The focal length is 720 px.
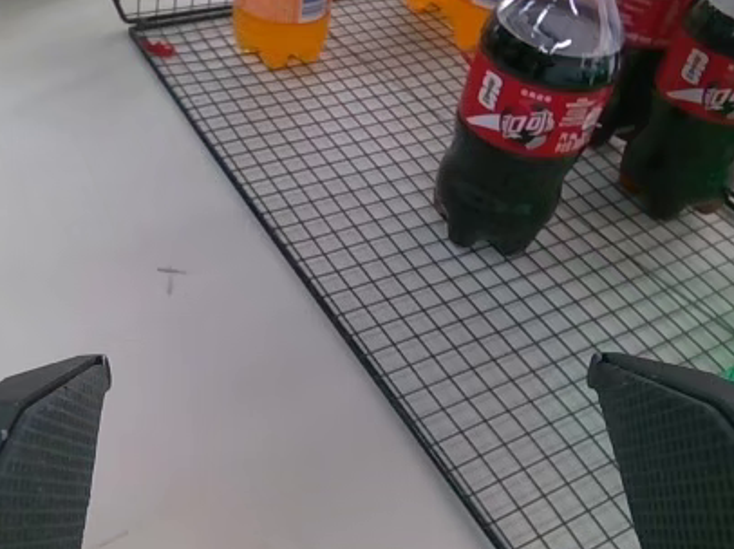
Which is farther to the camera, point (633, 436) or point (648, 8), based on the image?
point (648, 8)

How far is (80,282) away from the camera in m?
0.31

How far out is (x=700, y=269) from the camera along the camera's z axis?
390mm

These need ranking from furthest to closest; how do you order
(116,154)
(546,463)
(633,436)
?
1. (116,154)
2. (546,463)
3. (633,436)

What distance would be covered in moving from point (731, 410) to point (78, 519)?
0.08 meters

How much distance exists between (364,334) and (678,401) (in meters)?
0.24

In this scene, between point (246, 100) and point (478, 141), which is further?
point (246, 100)

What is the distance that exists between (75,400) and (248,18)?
394 millimetres

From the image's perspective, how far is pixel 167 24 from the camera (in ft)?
1.57

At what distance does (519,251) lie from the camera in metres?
0.38

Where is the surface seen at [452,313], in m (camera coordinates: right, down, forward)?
(0.039, 0.018, 0.337)

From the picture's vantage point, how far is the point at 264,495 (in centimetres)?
25.3

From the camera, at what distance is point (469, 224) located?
1.179ft

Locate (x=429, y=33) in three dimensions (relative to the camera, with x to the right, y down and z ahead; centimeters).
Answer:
(4.3, -17.1, 52.6)

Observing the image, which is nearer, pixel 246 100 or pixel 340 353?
pixel 340 353

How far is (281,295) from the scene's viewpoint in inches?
12.77

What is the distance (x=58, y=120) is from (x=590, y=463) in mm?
323

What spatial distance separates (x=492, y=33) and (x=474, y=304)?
119 mm

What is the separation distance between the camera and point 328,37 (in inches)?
19.97

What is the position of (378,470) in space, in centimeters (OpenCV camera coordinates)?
(0.5, 7.5, 27.0)

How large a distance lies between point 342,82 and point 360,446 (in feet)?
0.89

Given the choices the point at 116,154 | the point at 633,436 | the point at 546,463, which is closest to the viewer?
the point at 633,436

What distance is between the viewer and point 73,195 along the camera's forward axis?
0.35m
